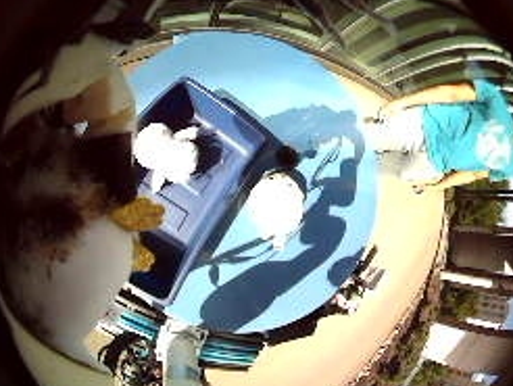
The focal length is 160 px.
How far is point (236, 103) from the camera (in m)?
0.371
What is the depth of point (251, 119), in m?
0.394
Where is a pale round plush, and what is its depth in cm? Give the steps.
Pixel: (276, 201)
Edge pixels: (253, 188), (296, 224)
Apparent size = √((296 − 253)² + (224 − 188)²) = 56 px
True size ≈ 12.4 cm
Depth = focal length × true size / apparent size = 160 × 12.4 / 56 = 35.4 cm
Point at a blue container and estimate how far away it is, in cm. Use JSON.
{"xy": [199, 205], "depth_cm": 34.3}
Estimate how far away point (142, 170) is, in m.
0.279
